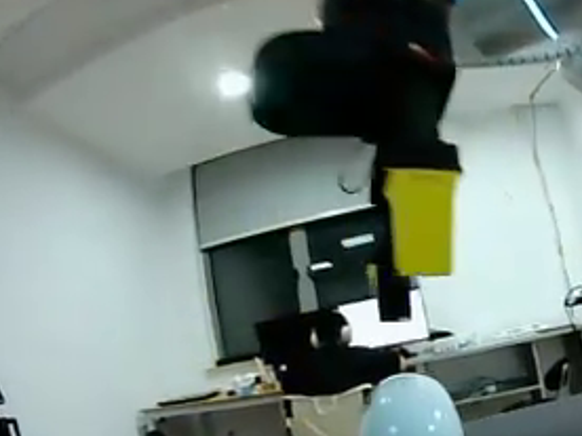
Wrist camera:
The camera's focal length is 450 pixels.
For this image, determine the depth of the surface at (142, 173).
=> around 3.32 m
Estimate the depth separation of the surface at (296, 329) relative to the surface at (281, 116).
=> around 2.23 m
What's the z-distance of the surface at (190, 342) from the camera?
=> around 3.10 m
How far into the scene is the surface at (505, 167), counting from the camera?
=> around 2.65 m
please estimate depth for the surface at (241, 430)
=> around 2.67 m
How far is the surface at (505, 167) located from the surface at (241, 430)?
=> around 2.45 m
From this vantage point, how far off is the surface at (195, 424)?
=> around 2.79 m
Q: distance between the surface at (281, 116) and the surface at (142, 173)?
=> around 3.30 m
